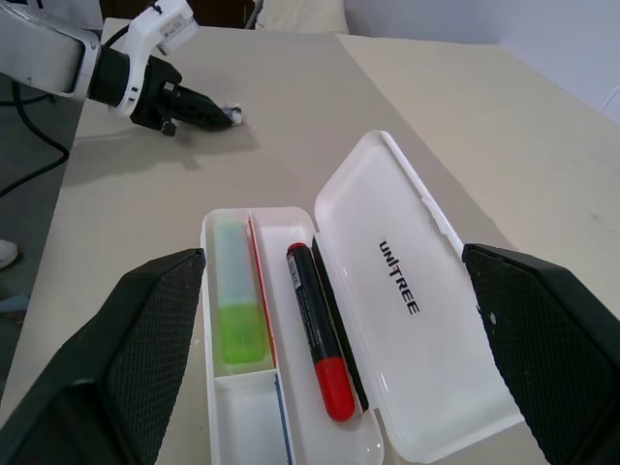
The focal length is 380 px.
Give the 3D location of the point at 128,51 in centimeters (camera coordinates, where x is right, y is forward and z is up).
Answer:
(-15.5, 33.2, 15.8)

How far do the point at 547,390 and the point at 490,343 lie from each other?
22 millimetres

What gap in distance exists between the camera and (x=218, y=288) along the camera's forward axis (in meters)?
0.26

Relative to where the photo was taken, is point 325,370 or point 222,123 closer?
point 325,370

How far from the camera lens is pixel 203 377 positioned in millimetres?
229

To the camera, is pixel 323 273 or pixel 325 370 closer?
pixel 325 370

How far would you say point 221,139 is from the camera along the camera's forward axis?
41.0 centimetres

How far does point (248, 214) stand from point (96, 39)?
0.19m

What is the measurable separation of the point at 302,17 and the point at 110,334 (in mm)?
1238

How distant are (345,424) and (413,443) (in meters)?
0.05

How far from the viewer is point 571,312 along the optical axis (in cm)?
6.3

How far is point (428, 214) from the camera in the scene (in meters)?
0.20

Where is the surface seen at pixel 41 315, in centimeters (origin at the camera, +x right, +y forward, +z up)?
(-17.0, 24.4, -5.4)

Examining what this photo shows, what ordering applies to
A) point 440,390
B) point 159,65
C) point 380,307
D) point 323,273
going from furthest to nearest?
point 159,65, point 323,273, point 380,307, point 440,390

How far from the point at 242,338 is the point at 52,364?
7.20 inches

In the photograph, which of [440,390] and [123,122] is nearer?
[440,390]

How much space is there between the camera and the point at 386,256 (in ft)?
0.74

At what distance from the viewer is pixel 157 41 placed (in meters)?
0.33

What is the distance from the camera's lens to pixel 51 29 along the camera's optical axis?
11.07 inches

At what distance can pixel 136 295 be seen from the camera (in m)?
0.07

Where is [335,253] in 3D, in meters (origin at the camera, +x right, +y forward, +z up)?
(0.022, 0.271, -0.015)

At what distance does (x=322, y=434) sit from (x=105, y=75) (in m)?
0.32

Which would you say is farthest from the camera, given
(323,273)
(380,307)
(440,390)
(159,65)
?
(159,65)
